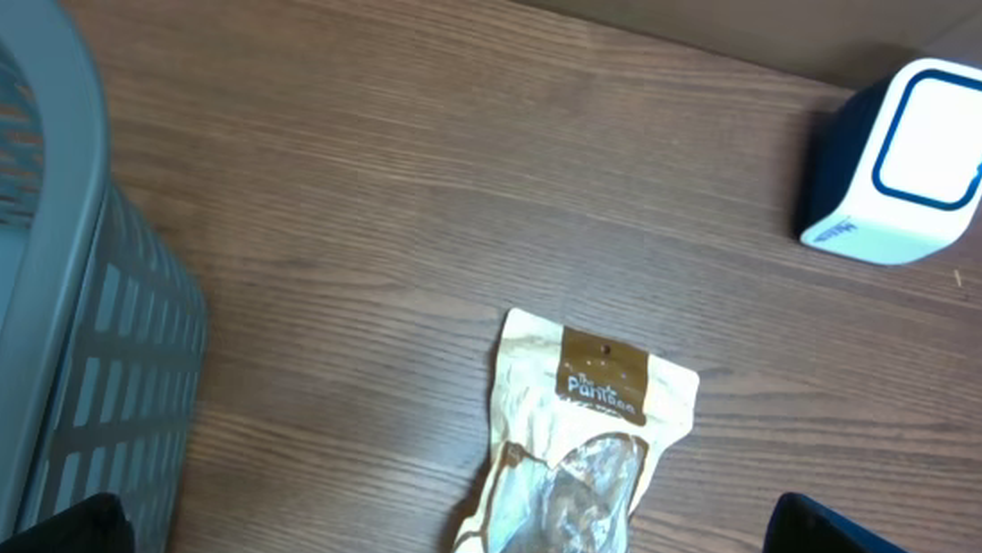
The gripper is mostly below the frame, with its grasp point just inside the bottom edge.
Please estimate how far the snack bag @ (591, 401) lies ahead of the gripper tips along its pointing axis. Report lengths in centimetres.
27.4 centimetres
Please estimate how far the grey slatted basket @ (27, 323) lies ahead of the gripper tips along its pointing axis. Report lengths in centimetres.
6.7 centimetres
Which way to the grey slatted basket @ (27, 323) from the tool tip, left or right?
Left
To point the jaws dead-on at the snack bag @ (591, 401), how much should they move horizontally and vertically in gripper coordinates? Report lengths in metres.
0.122 metres to the right; 0.158 metres down
